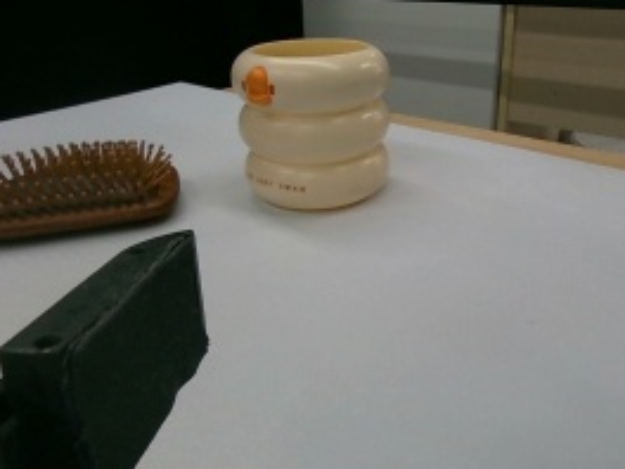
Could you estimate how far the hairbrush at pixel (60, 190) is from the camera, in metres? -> 0.329 metres.
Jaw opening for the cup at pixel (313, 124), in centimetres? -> 9.7 centimetres.
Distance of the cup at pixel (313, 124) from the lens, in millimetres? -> 319 millimetres.
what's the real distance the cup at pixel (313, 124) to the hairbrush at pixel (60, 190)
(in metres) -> 0.170 metres.
